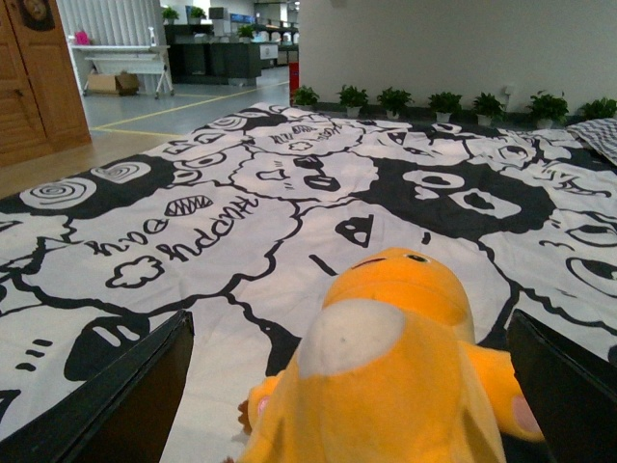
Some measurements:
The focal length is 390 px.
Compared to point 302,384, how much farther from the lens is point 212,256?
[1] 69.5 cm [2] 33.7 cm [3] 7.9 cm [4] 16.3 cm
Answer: [2] 33.7 cm
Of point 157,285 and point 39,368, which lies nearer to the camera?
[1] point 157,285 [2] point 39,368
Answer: [2] point 39,368
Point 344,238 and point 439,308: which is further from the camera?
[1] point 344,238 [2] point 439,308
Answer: [1] point 344,238
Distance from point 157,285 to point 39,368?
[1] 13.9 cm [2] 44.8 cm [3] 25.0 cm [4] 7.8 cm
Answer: [1] 13.9 cm
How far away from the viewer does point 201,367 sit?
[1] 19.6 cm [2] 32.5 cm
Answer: [2] 32.5 cm
